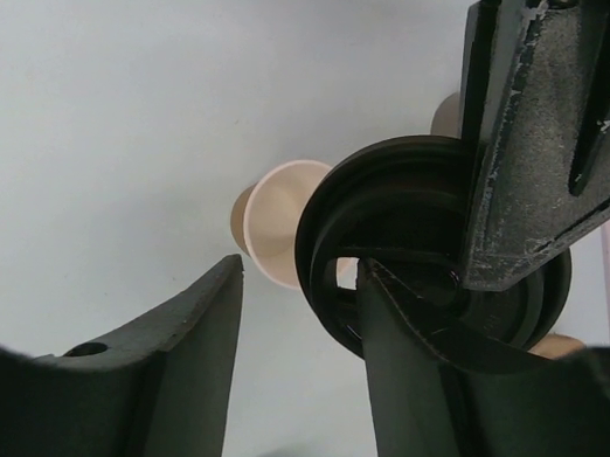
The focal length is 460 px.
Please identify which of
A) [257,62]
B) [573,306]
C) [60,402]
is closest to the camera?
[60,402]

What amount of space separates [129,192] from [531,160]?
30.5 centimetres

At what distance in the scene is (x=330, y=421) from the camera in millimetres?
423

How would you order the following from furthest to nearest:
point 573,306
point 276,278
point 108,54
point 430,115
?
1. point 573,306
2. point 430,115
3. point 108,54
4. point 276,278

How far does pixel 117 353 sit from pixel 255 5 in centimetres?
37.3

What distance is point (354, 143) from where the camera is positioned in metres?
0.423

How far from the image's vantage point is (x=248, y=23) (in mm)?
379

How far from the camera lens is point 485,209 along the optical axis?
11.7cm

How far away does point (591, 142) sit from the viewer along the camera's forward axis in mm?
105

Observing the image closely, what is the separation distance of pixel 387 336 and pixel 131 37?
33.4 cm

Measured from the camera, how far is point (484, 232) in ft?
0.393

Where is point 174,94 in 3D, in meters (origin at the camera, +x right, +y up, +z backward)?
(-0.104, 0.107, -0.358)

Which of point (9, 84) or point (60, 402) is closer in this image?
point (60, 402)

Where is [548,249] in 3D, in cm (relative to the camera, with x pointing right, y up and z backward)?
(6.4, -0.5, -11.9)

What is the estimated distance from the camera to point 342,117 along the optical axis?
41.8cm

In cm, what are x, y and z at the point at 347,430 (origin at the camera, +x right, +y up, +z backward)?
(4.0, -18.8, -43.0)

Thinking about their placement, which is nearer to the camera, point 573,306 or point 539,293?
point 539,293

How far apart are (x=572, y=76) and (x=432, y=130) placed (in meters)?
0.367

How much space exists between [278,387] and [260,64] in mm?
279

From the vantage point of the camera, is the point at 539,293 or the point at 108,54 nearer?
the point at 539,293

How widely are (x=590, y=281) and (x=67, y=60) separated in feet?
1.987

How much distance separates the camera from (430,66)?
1.493 feet

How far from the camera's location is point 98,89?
0.337 meters
